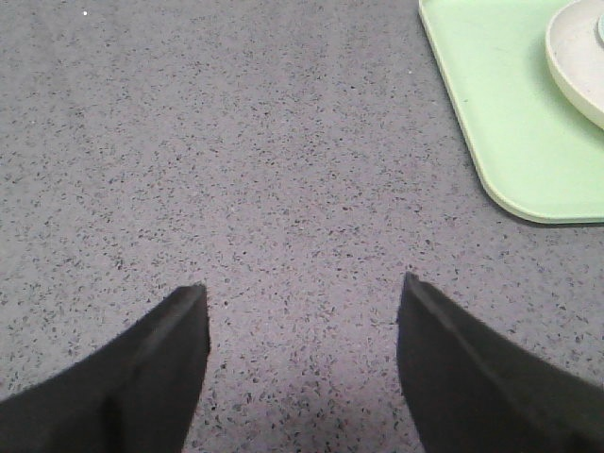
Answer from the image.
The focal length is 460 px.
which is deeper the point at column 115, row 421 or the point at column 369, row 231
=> The point at column 369, row 231.
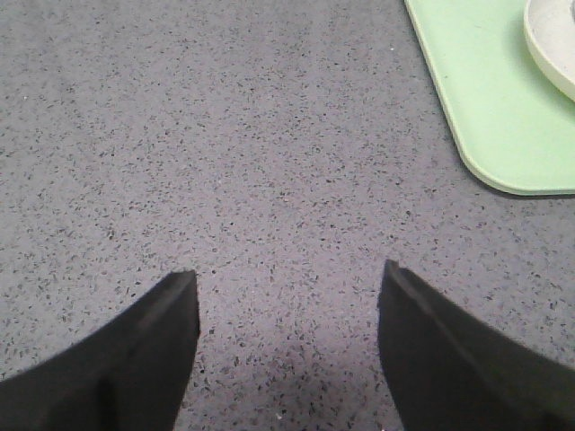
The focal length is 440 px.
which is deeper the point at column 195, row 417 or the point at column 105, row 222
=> The point at column 105, row 222.
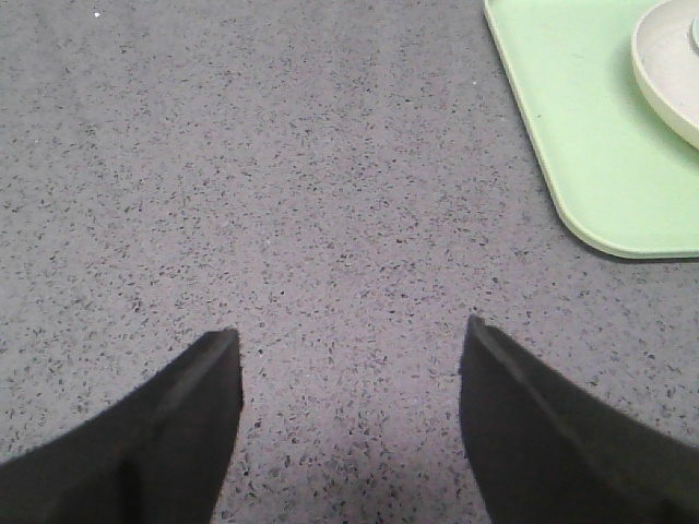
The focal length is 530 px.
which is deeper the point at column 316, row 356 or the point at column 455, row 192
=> The point at column 455, row 192.
